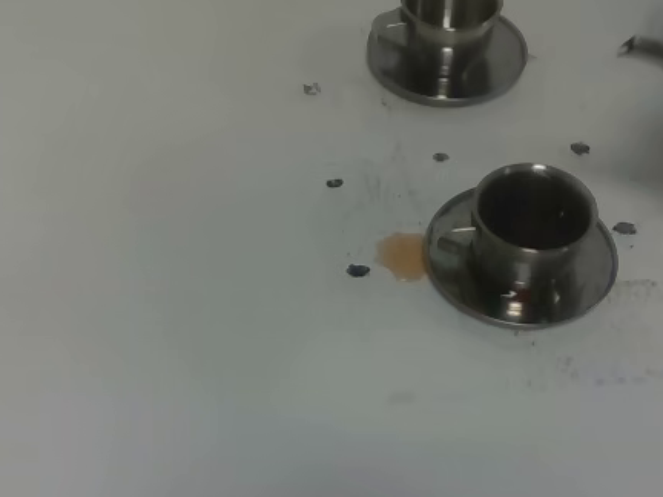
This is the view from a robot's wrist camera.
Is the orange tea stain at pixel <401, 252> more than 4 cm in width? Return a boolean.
False
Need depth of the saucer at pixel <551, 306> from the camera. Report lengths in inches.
17.0 in
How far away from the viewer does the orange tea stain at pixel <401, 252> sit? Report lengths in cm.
46.3 cm
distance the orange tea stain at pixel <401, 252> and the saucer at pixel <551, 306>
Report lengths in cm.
7.9 cm
